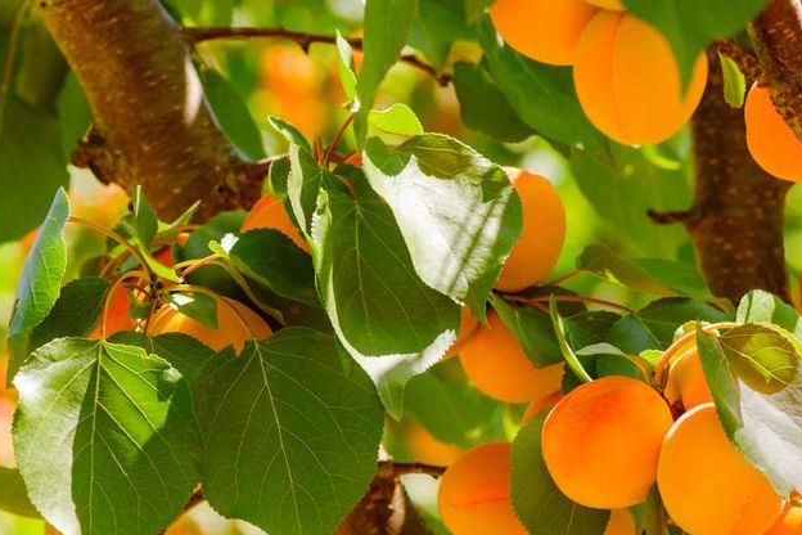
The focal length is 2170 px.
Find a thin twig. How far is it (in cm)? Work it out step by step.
Location: (300, 40)
Edge pixels: (181, 30), (451, 76)
Span in pixels = sqrt((451 - 181)**2 + (76 - 30)**2) = 274 px
Actual span ~ 11.5 cm
Depth = focal length * actual span / span in pixels = 2170 * 11.5 / 274 = 91.1 cm
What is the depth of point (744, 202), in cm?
98.7
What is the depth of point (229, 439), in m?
0.68
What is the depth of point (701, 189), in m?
1.00
